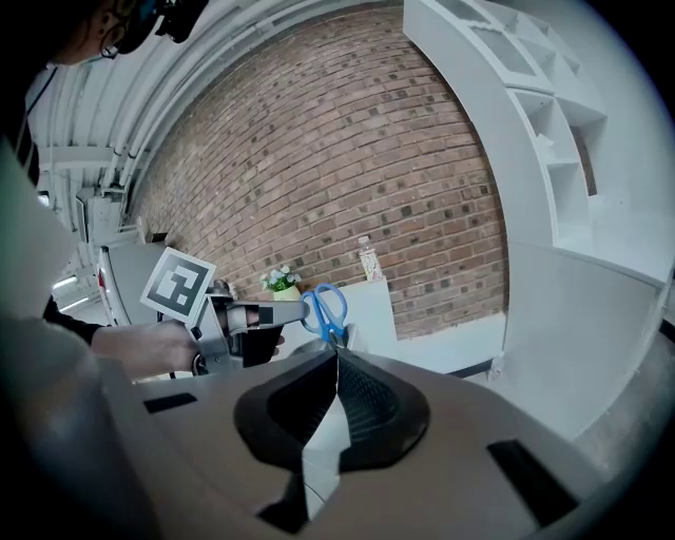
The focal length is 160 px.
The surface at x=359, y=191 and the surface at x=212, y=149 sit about 37.9 inches from each other.
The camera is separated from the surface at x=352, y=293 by 23.1 inches.
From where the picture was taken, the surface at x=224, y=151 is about 26.5 inches away.
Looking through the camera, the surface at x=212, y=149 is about 26.8 inches away.
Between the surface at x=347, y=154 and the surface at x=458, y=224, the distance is 21.5 inches.
